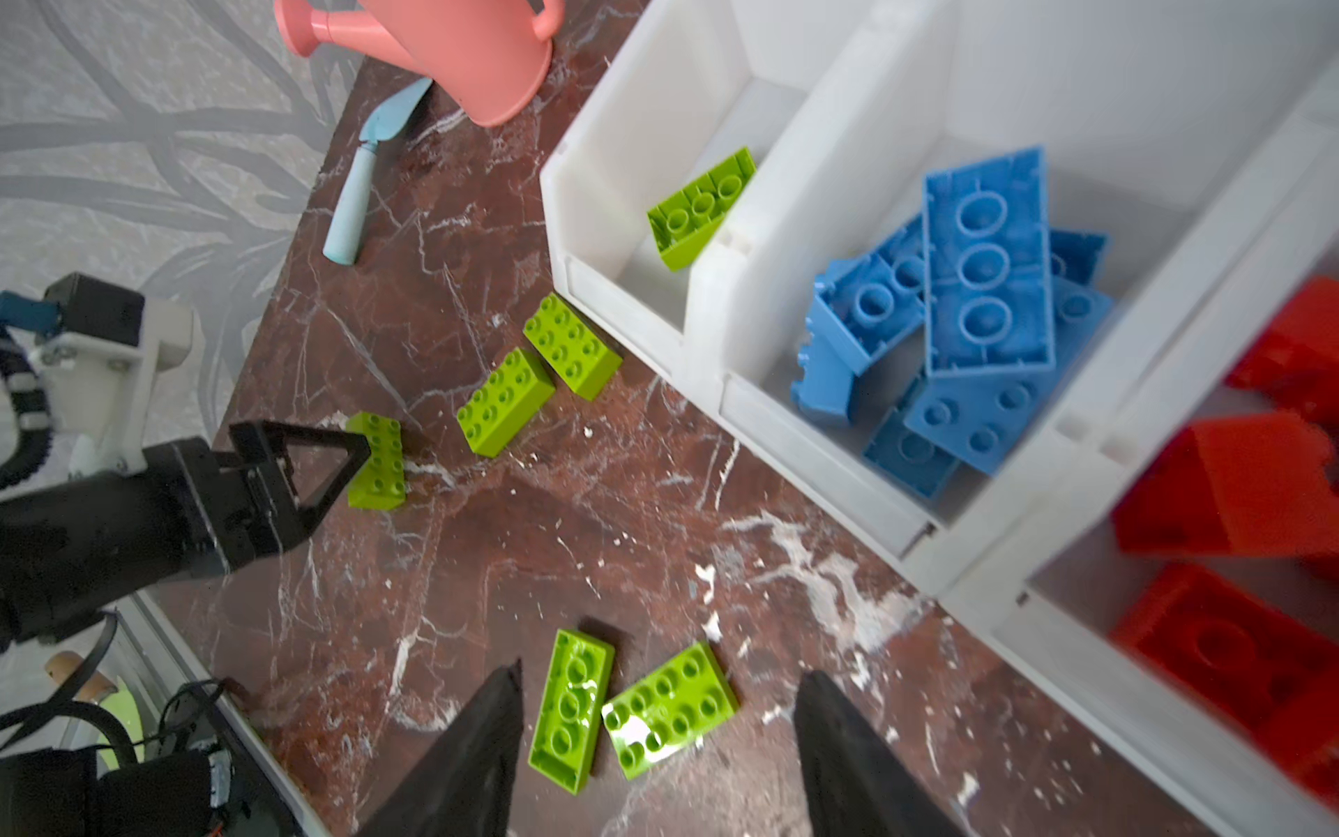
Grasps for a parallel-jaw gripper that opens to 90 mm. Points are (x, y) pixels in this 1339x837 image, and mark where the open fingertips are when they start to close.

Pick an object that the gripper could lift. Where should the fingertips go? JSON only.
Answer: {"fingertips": [[566, 618], [679, 771]]}

